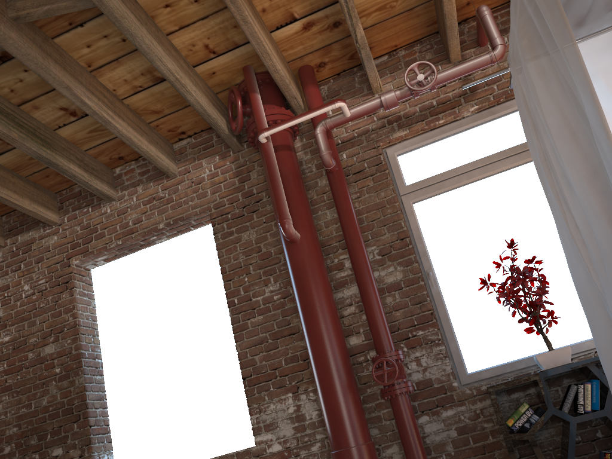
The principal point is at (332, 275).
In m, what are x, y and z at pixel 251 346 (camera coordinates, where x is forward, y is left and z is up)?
(3.75, 0.57, -0.51)

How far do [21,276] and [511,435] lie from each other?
13.4 ft

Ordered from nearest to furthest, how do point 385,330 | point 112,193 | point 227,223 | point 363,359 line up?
point 385,330 → point 363,359 → point 227,223 → point 112,193

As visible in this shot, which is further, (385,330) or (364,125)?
(364,125)

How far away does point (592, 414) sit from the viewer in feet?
9.16

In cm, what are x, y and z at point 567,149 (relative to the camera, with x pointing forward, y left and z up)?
(176, -79, 42)

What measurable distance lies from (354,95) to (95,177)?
2.14 meters

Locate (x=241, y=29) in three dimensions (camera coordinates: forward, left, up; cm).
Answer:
(311, 54, 145)

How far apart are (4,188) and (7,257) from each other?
82cm

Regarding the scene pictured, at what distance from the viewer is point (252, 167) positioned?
4.09 m

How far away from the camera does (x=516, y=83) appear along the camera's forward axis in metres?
2.08

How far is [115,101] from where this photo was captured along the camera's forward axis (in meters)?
3.67

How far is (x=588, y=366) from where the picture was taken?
2.85 metres

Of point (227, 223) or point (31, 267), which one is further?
point (31, 267)

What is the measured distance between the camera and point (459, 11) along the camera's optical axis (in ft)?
12.3

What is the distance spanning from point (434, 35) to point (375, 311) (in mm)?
2141

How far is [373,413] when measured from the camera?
11.2 feet

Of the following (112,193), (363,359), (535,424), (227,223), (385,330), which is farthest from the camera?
(112,193)

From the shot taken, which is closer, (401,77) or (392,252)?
(392,252)

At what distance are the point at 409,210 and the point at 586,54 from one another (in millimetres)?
1659

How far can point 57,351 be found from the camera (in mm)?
4223

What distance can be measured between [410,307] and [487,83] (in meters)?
1.67

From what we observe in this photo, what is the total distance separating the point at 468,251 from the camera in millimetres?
3563
